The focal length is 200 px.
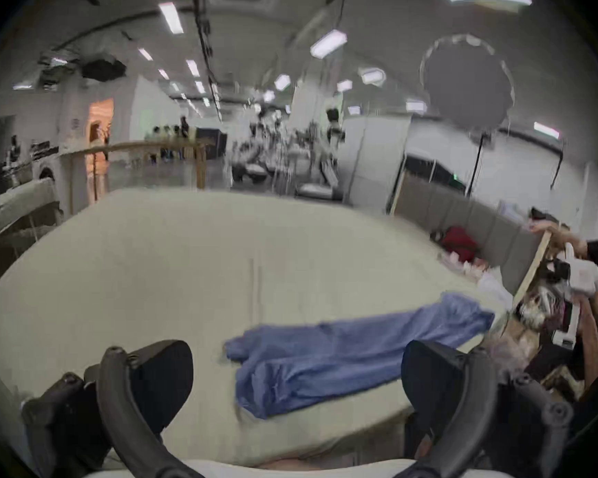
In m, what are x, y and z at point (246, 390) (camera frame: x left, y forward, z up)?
(0.067, 0.193, -0.192)

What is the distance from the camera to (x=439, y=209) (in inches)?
43.48

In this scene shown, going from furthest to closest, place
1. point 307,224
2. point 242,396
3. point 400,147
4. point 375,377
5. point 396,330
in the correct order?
1. point 400,147
2. point 307,224
3. point 396,330
4. point 375,377
5. point 242,396

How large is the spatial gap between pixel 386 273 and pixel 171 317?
0.591m

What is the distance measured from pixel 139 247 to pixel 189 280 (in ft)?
0.725

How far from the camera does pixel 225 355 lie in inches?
9.28

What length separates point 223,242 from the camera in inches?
21.64

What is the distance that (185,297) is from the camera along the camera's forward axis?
315 mm

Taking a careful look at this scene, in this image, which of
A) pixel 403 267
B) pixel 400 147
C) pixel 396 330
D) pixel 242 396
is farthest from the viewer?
pixel 400 147

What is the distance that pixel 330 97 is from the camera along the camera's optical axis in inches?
201.95

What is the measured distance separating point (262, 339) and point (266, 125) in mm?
4025

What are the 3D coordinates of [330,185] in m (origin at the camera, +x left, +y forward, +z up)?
(-0.478, 2.891, 0.817)

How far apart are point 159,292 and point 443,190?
5.084 feet

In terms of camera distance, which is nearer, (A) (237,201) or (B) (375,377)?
(B) (375,377)

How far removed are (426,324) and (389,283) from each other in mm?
182

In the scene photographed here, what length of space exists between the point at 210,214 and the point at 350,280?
605mm

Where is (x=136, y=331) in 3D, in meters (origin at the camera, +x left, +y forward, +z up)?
(0.256, 0.214, -0.142)

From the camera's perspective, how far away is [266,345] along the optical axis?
0.262 metres

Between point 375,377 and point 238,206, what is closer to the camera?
point 375,377

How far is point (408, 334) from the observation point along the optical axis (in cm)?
33.1

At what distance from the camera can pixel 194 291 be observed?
337 mm

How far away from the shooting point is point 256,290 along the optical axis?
387 millimetres

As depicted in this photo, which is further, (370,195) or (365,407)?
(370,195)
